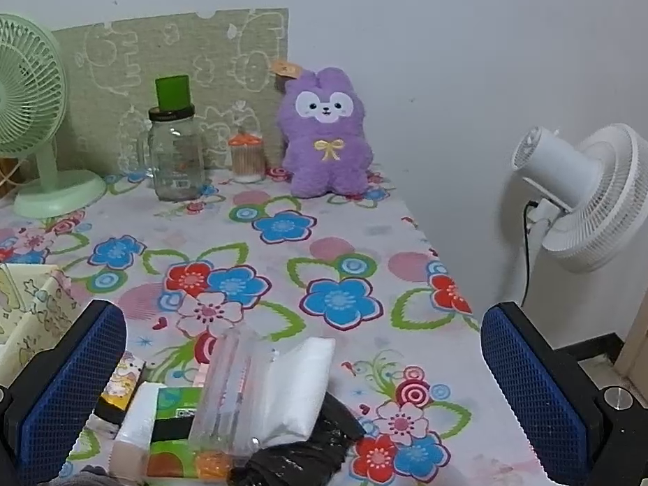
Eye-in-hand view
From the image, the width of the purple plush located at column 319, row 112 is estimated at 12 cm.
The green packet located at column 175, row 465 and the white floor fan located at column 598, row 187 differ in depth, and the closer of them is the green packet.
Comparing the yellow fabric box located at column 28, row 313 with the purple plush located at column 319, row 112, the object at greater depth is the purple plush.
